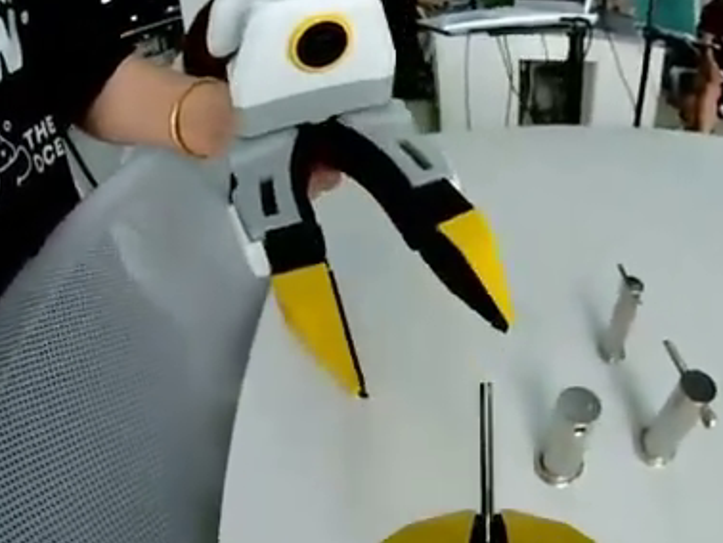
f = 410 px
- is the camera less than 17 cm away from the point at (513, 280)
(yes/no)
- No
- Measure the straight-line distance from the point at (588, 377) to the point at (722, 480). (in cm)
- Approximately 10.7 cm
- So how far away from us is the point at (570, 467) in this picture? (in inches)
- Approximately 6.2 in
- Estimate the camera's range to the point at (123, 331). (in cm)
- Approximately 24.9 cm
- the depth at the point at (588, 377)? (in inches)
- Approximately 8.3 in
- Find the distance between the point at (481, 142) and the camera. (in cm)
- Approximately 52.1 cm
